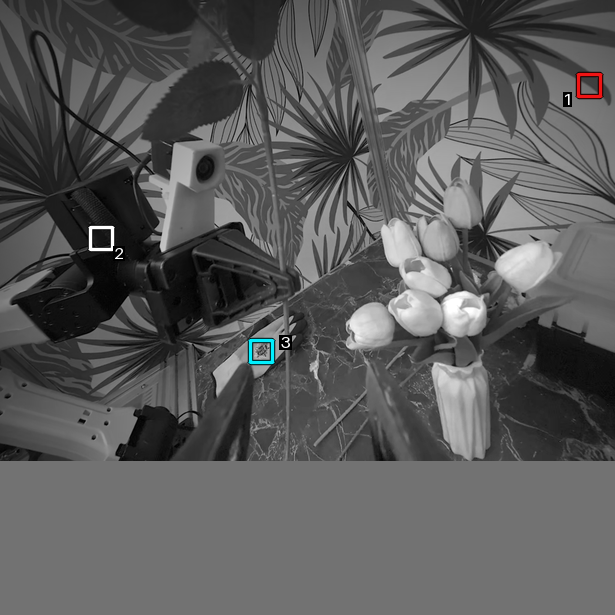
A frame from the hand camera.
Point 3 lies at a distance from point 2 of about 46.9 cm.
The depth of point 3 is 61.7 cm.
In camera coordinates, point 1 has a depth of 37.5 cm.
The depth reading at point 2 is 23.5 cm.
